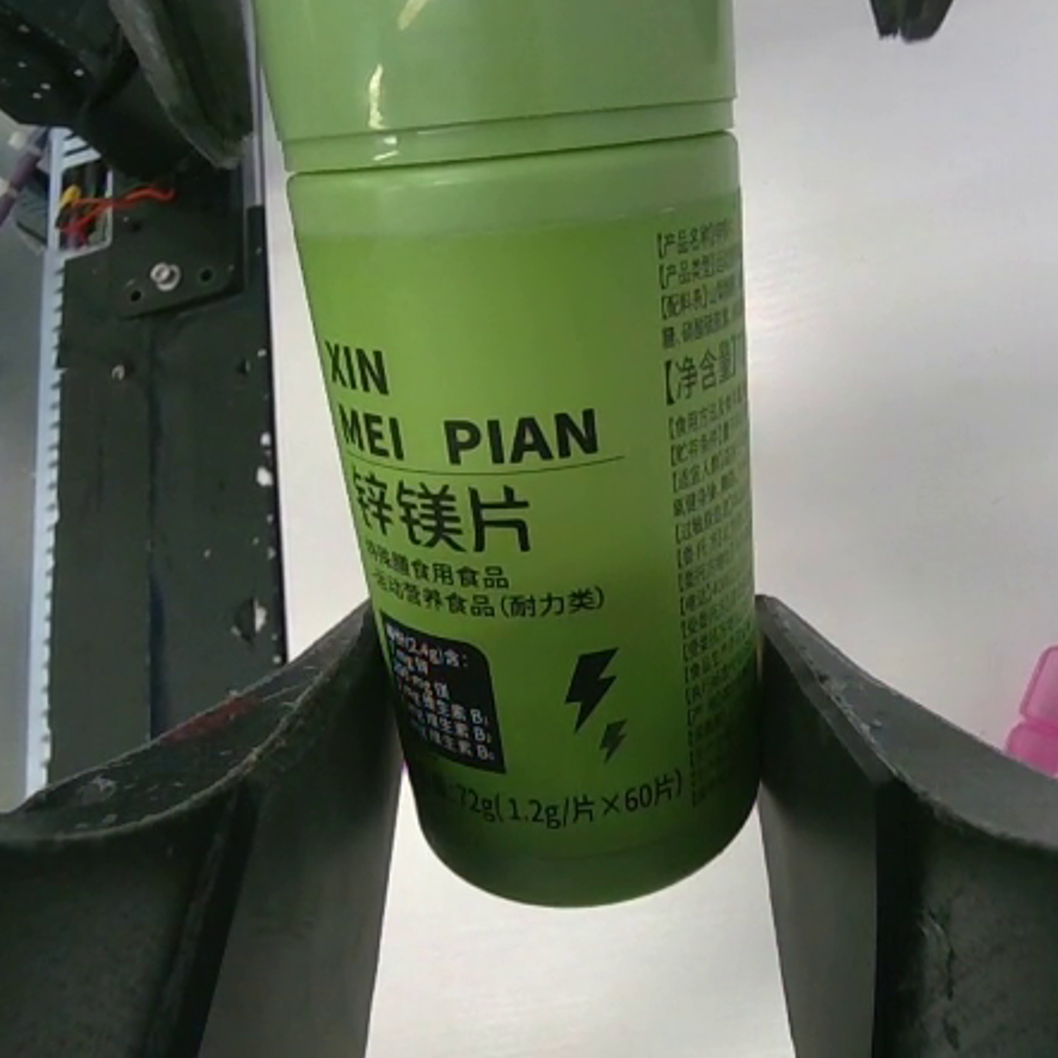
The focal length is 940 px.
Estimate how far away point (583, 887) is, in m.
0.114
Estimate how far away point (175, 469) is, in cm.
44.2
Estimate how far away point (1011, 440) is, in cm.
35.3
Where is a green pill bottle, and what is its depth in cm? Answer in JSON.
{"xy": [500, 96], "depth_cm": 7.9}
